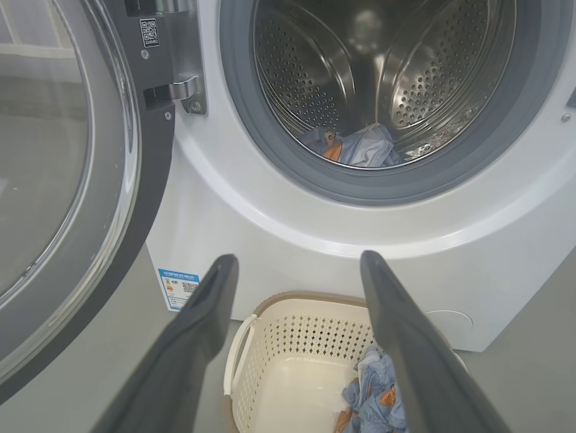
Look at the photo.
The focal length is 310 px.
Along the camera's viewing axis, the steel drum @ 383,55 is 55.9 centimeters out.
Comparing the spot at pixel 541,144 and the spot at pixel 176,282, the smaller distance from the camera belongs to the spot at pixel 541,144.
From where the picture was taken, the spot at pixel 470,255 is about 40.0 centimeters away.
